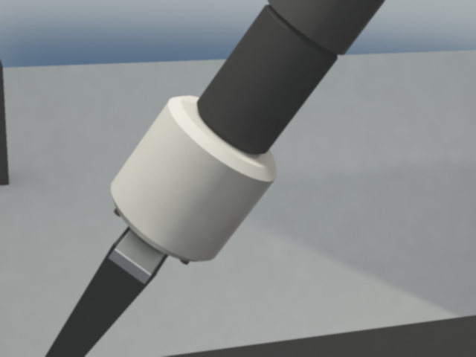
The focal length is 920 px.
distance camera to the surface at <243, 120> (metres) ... 0.412
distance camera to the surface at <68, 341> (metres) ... 0.460
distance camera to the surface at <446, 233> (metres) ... 2.982
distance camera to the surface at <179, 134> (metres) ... 0.413
